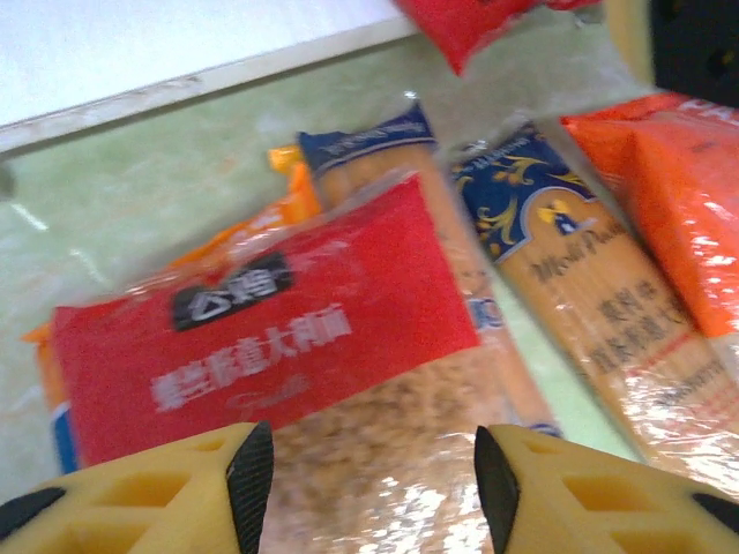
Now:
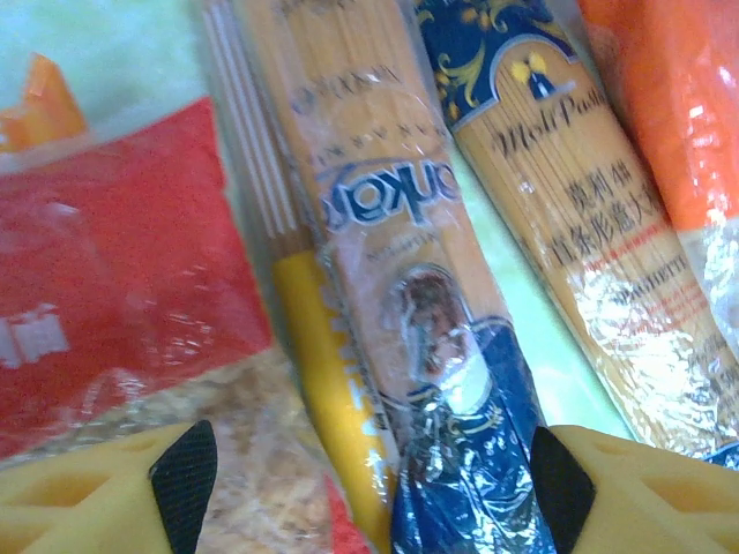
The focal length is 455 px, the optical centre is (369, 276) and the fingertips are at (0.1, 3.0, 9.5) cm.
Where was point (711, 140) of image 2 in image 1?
[719, 261]
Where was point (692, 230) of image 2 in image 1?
[719, 336]
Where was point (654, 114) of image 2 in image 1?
[665, 241]
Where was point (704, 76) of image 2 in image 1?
[701, 211]
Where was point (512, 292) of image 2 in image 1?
[561, 399]
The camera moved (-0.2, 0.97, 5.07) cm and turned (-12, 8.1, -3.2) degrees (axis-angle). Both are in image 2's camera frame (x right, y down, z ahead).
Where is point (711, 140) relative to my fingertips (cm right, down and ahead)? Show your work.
Same point in image 1: (719, 261)
Lens distortion: small
Without the rotation = (719, 261) rotated by (12, -8.1, 3.2) degrees = (635, 186)
Parallax in x = 635 - 711 = -76 px
Pixels from centre = 635 - 369 = 266 px
Depth = (focal length * move right - pixels from centre * move ahead) / parallax = (455 * (-0.2) - 266 * 5.07) / (-76) = (-91 - 1348.62) / (-76) = -1439.62 / (-76) = 18.9 cm
Right of the camera: about 14.4 cm
Down from the camera: about -5.7 cm
From the fingertips = (right, down, depth) - fingertips = (14.4, -5.7, 18.9) - (0.1, 3.0, 9.5) = (14.3, -8.7, 9.4) cm
Would the fingertips close on that exact spot? no
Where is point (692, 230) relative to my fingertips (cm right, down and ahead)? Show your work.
Same point in image 1: (719, 336)
Lens distortion: small
Without the rotation = (719, 336) rotated by (12, -8.1, 3.2) degrees = (623, 255)
Parallax in x = 623 - 692 = -69 px
Pixels from centre = 623 - 369 = 254 px
Depth = (focal length * move right - pixels from centre * move ahead) / parallax = (455 * (-0.2) - 254 * 5.07) / (-69) = (-91 - 1287.78) / (-69) = -1378.78 / (-69) = 20.0 cm
Right of the camera: about 14.4 cm
Down from the camera: about -2.1 cm
From the fingertips = (right, down, depth) - fingertips = (14.4, -2.1, 20.0) - (0.1, 3.0, 9.5) = (14.3, -5.1, 10.5) cm
Would the fingertips close on that exact spot? no
